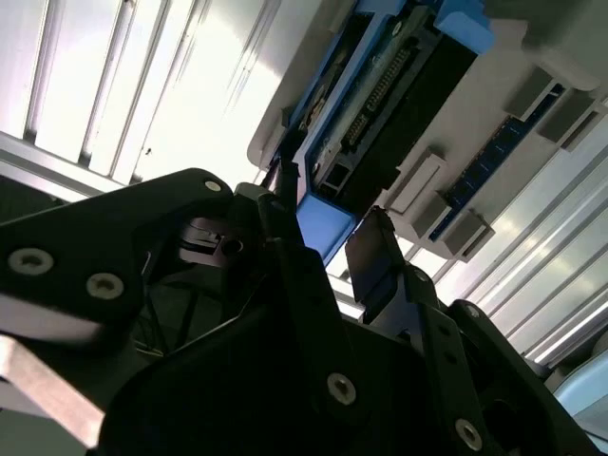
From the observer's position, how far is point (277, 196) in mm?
123

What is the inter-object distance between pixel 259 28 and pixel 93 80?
12.3cm

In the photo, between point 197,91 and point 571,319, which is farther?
point 571,319

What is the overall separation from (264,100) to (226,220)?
7.46 inches

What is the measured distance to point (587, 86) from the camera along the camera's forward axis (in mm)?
133

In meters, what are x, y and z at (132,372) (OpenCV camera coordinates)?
(-0.029, 0.025, 0.063)

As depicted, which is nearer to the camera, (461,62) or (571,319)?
(461,62)

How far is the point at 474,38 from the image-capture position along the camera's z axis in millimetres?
106

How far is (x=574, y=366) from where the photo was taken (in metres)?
0.422

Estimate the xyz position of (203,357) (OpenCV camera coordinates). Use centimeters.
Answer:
(-1.7, 2.3, 6.6)

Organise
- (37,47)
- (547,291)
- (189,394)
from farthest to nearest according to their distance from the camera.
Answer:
(547,291)
(37,47)
(189,394)

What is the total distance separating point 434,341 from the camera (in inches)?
3.39

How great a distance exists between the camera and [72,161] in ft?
0.954

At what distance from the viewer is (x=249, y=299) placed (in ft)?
0.313

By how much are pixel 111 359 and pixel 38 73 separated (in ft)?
0.913

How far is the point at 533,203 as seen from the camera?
32.3cm

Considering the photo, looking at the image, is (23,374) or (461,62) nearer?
(23,374)

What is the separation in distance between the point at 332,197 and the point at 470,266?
26.7 centimetres

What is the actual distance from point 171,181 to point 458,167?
25.3cm

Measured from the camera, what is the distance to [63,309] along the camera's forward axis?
0.057m

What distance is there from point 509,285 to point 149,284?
0.371m

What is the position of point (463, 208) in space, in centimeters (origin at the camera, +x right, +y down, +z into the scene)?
(12.1, -1.3, 28.3)

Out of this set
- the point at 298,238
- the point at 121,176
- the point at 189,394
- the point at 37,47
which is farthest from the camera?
the point at 121,176
